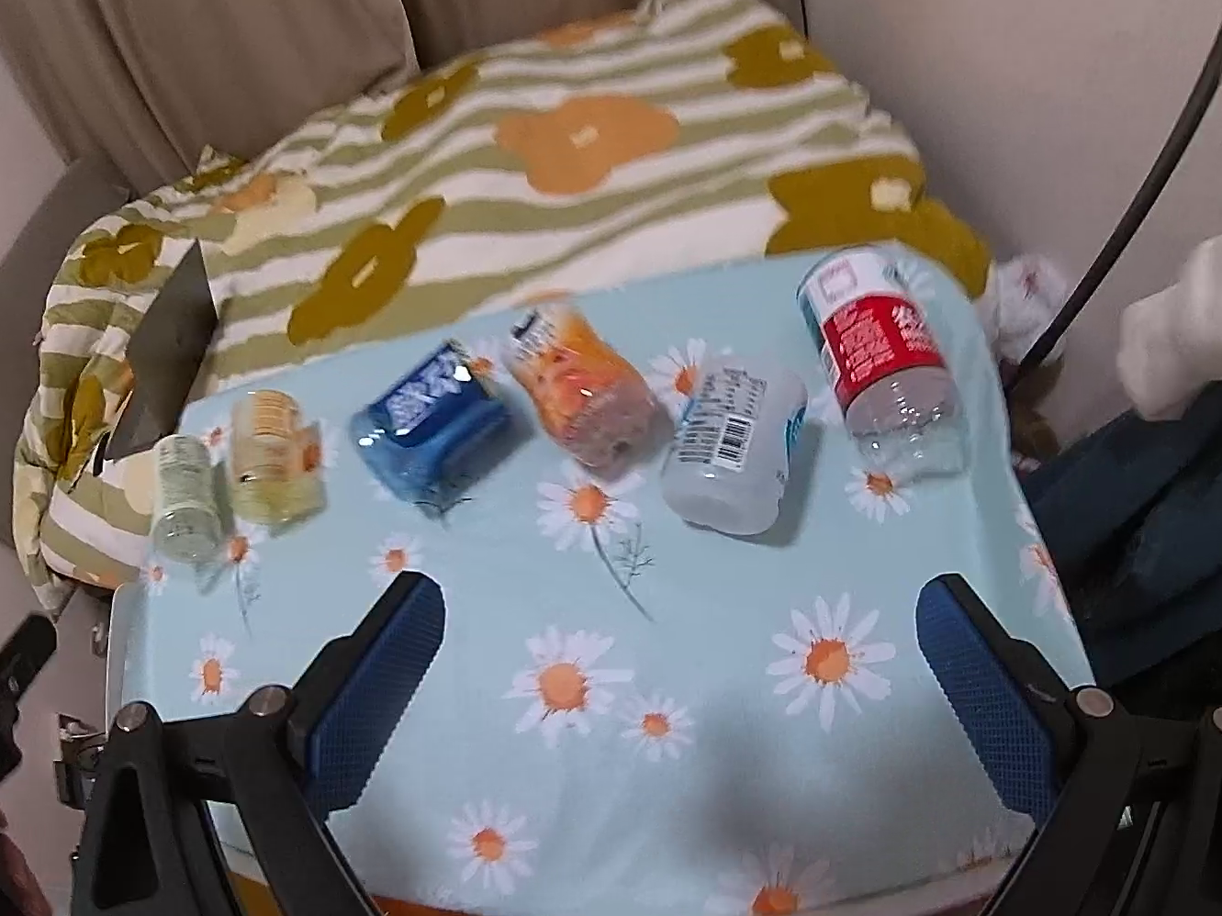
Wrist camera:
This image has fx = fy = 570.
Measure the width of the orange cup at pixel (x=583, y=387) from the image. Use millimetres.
55 millimetres
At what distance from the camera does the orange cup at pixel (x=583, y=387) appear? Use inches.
11.1 inches
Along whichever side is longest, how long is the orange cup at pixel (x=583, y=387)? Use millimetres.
104 millimetres
